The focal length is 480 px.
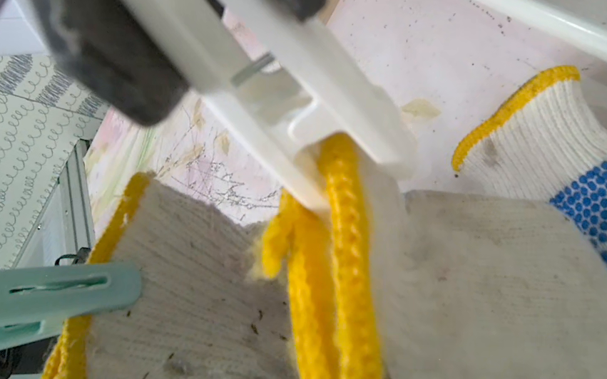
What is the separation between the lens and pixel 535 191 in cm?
20.5

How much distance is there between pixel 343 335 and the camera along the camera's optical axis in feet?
0.232

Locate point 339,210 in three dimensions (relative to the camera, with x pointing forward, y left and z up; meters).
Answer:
(0.077, -0.006, -0.002)

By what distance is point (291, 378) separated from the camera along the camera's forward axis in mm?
150

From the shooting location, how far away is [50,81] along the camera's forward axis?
2.274 feet

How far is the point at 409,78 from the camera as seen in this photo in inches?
11.47

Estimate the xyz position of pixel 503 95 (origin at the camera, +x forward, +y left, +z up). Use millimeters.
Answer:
(241, -106, 47)

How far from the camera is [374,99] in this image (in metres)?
0.073

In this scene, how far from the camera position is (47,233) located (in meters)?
0.762

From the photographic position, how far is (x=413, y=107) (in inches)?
11.22

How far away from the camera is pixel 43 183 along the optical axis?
0.787m

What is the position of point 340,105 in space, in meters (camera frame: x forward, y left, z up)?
(0.069, -0.006, 0.012)
